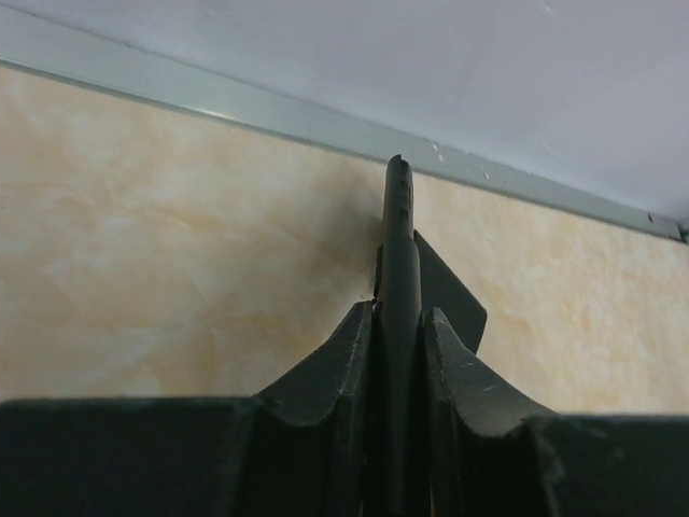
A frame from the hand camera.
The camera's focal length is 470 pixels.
Question: Please report the distance between the lens and the point at (530, 208). Roughly is fine.
Answer: 29 centimetres.

Question: Distance of the point at (58, 296) from camera < 20 centimetres? Answer yes or no.
Answer: Yes.

Question: the point at (406, 322) further from lens than the point at (280, 89)
Answer yes or no.
Answer: No.

